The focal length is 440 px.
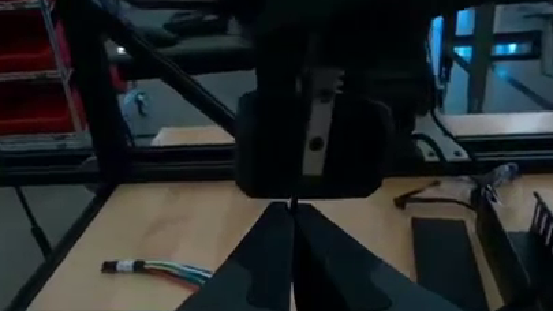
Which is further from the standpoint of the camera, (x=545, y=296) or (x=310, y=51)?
(x=545, y=296)

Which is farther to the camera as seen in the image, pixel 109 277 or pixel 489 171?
pixel 489 171

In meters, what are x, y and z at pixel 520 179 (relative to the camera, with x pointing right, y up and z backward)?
(0.279, -0.027, -0.518)

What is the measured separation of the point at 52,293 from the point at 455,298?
0.357 m

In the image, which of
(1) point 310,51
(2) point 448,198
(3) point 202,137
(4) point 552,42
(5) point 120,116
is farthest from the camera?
(4) point 552,42

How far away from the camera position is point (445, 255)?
0.409m

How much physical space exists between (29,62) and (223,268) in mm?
2240

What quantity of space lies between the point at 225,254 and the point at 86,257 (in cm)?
14.7

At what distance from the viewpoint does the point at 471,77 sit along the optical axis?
2380mm

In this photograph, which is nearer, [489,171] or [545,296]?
[545,296]

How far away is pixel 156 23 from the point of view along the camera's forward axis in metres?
0.958

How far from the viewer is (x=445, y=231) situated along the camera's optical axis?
440mm

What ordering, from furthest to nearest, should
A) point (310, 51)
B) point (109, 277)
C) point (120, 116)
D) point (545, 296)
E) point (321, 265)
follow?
point (120, 116), point (109, 277), point (545, 296), point (310, 51), point (321, 265)

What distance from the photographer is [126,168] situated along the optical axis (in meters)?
0.570

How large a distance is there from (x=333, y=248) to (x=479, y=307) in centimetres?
33.1

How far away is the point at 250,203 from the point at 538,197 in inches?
11.38

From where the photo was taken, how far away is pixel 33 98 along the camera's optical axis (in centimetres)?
212.5

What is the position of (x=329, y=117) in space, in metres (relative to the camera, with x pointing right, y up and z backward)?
(0.021, 0.015, -0.177)

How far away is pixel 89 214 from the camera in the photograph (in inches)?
20.20

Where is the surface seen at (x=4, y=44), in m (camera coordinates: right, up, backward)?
(-1.278, 0.522, -1.962)

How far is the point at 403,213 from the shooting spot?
0.477 m

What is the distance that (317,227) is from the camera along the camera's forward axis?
0.291ft

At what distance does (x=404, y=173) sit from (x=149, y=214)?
0.307 metres
